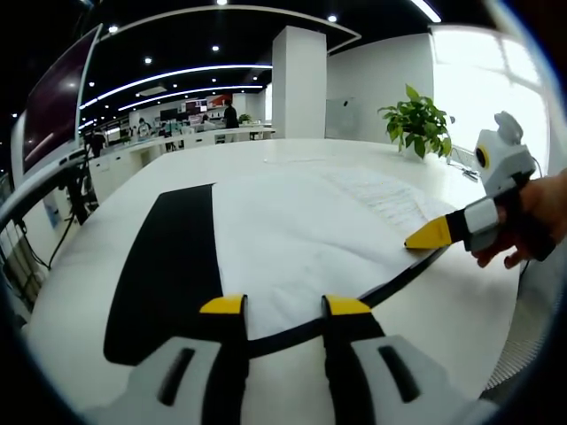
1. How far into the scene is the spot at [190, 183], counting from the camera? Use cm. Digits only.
35.0
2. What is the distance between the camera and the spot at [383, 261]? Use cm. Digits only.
14.6
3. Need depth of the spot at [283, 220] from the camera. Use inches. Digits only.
8.5
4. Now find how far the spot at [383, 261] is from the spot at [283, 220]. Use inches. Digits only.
4.7
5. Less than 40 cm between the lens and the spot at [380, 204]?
yes
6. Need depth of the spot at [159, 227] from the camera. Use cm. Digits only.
20.3
